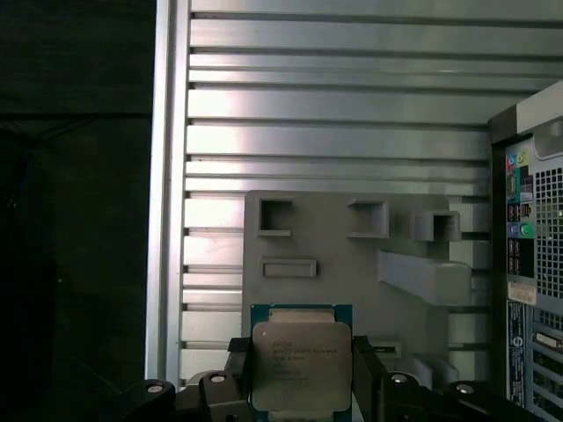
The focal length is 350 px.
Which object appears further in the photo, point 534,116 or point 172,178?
point 172,178

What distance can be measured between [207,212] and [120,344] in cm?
104.6

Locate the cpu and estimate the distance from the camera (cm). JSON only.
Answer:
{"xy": [301, 364], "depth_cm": 14.9}

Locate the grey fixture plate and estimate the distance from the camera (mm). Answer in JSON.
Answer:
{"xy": [352, 281], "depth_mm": 366}

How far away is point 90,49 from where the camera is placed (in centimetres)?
125.1

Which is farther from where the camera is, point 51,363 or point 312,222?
point 51,363

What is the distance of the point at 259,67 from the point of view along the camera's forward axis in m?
0.383

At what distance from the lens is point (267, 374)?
0.487 ft

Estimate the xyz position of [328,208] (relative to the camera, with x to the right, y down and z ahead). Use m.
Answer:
(0.052, -0.006, 0.370)

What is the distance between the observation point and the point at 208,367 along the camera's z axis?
1.198 ft

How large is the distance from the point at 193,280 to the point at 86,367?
43.24 inches

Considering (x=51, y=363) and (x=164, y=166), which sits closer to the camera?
(x=164, y=166)

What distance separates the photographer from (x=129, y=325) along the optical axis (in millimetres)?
1196

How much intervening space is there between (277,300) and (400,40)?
0.316m

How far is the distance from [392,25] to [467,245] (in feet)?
0.843

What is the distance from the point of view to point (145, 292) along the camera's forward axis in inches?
47.47

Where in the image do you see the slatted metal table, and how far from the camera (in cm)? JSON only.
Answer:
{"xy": [334, 115], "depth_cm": 38.1}

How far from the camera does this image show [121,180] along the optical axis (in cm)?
121.9

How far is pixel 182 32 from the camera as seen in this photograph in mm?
382

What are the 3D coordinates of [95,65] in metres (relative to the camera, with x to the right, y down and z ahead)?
(-0.665, -0.539, 1.247)
